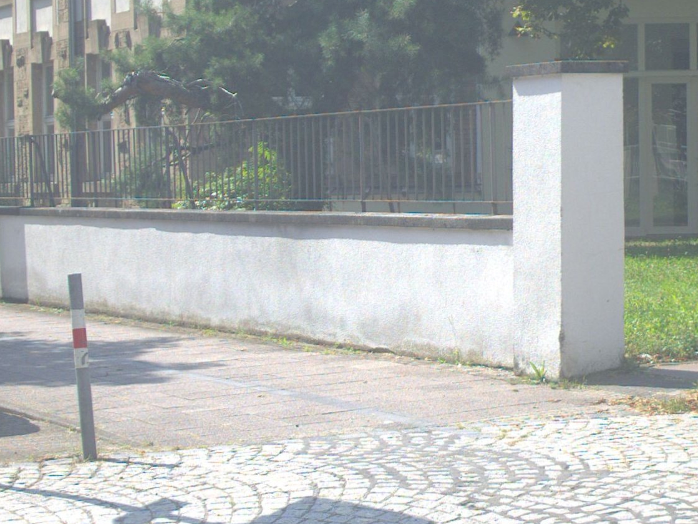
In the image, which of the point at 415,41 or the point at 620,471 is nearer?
the point at 620,471

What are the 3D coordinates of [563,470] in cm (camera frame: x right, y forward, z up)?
(99, 982, -95)

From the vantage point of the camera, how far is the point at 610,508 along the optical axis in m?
8.94

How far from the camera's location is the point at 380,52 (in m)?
26.9

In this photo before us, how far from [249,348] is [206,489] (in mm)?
6488

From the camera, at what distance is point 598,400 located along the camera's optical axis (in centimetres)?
1217

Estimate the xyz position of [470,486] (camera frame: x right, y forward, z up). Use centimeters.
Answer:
(55, 963, -100)

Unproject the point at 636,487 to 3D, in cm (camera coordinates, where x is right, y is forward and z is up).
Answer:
(126, 932, -98)

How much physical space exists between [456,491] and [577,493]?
1.78 feet

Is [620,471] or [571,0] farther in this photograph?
[571,0]

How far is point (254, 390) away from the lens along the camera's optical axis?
13.6 meters

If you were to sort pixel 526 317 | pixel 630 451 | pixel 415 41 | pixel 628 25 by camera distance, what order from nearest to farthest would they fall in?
pixel 630 451 < pixel 526 317 < pixel 415 41 < pixel 628 25

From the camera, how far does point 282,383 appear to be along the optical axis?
13879 millimetres

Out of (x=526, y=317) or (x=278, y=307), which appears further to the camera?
(x=278, y=307)

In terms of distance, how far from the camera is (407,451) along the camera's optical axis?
10697mm

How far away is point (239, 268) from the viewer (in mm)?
17646

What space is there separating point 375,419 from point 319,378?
86.0 inches

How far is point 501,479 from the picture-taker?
9783mm

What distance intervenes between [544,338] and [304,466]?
3135mm

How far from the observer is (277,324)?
16.9 metres

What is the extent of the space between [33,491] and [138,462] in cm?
70

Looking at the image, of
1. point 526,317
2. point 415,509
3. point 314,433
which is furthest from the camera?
point 526,317

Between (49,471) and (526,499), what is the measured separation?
105 inches
